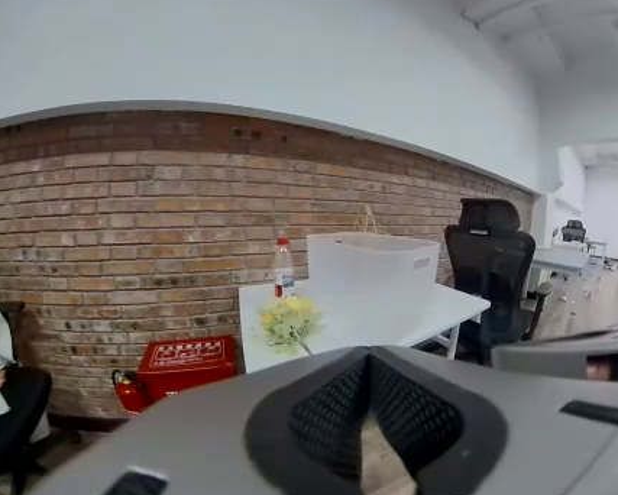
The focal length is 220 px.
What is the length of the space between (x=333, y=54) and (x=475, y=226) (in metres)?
1.064

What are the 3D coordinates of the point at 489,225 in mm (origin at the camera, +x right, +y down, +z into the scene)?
(862, -105, 816)

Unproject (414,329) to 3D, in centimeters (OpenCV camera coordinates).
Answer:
(26.9, 22.0, 50.5)

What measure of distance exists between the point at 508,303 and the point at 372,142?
3.595 ft

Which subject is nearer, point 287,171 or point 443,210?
point 287,171

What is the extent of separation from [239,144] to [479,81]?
5.676 ft

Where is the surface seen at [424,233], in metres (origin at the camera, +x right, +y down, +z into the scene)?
(0.702, -0.083, 1.197)

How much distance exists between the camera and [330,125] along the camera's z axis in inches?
32.04

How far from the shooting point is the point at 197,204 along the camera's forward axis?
814 millimetres

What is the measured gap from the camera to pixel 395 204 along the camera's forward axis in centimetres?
109.7

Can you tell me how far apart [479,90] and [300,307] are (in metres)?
1.865

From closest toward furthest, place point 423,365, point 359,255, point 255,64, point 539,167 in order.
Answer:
point 423,365 → point 359,255 → point 255,64 → point 539,167

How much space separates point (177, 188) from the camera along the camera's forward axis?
78.2 centimetres

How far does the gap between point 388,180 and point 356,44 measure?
69.3 cm

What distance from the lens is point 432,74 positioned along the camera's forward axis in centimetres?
89.7

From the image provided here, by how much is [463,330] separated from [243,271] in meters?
1.157

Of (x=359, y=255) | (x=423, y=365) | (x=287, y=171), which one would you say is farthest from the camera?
(x=287, y=171)

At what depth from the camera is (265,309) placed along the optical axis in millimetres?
556

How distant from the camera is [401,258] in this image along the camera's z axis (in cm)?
41.9

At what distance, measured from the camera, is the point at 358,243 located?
30.58 inches

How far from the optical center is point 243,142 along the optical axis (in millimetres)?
827

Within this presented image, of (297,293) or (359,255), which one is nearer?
(359,255)

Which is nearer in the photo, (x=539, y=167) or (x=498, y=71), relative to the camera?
(x=498, y=71)
